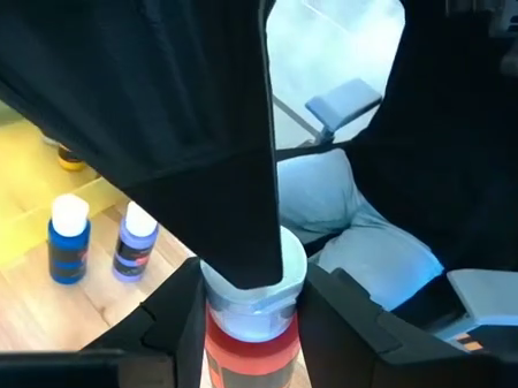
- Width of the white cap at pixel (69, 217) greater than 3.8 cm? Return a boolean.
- False
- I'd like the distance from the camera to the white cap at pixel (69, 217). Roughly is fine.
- 29 cm.
